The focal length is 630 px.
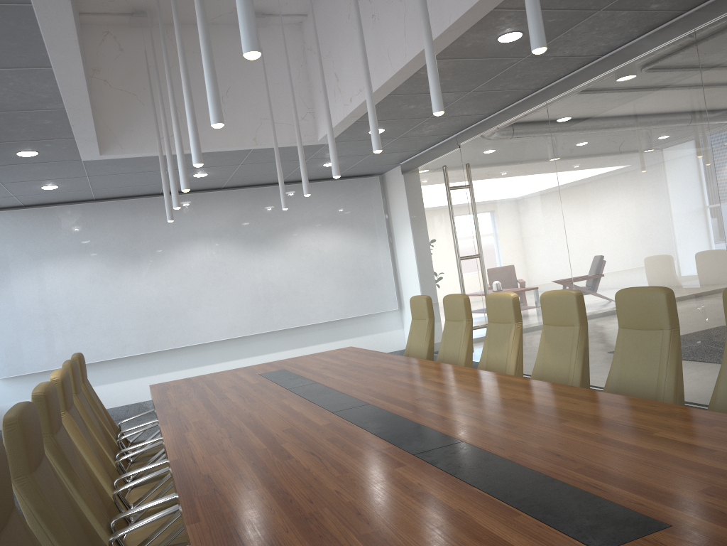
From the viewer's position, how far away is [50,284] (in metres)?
9.60

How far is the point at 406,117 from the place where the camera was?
7550mm

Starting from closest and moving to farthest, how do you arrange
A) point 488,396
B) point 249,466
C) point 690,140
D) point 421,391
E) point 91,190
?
point 249,466 < point 488,396 < point 421,391 < point 690,140 < point 91,190

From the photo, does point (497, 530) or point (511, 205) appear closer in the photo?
point (497, 530)

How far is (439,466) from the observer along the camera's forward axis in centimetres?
265

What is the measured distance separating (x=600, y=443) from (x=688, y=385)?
3808 mm

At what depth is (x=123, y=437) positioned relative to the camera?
17.3ft

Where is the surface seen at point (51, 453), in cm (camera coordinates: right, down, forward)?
(-160, 93, 324)

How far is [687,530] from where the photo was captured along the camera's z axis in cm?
178

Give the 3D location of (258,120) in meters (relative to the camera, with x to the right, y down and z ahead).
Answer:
(-1.30, -1.89, 7.81)

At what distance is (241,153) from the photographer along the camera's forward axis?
26.9 ft

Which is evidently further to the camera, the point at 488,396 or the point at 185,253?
the point at 185,253

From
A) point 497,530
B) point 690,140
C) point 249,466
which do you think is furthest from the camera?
point 690,140

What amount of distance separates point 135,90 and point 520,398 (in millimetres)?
5846

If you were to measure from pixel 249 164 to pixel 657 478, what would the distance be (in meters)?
7.65

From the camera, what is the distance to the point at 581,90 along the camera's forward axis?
6.61 m

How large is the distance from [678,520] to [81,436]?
352 cm

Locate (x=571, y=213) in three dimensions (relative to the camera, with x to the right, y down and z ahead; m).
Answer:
(2.31, -0.66, 7.01)

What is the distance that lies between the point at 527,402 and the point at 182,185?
327 cm

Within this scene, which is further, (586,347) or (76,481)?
(586,347)

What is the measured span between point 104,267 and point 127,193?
122 centimetres

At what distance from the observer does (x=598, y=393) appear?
3487mm

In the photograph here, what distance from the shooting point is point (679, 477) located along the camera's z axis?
216cm
